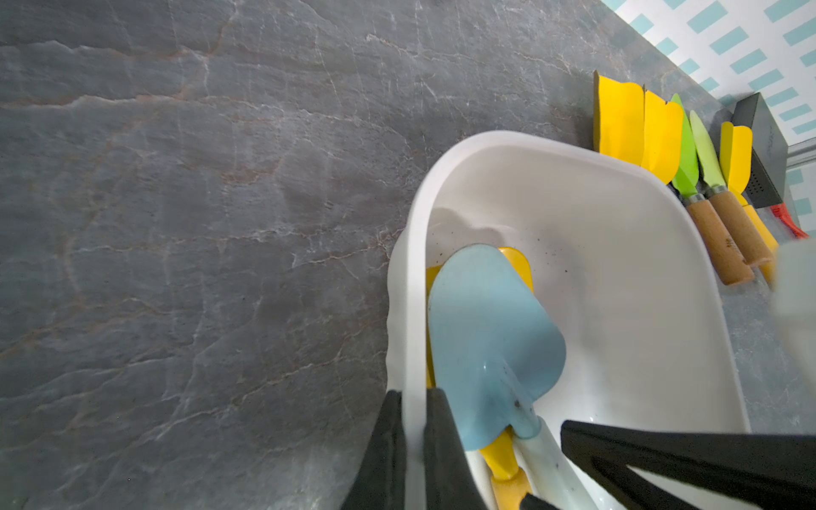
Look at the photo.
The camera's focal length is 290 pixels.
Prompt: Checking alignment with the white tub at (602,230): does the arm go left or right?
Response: right

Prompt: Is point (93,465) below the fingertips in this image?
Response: yes

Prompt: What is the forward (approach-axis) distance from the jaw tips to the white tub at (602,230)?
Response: 0.099 meters

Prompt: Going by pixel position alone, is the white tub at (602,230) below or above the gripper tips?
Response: above

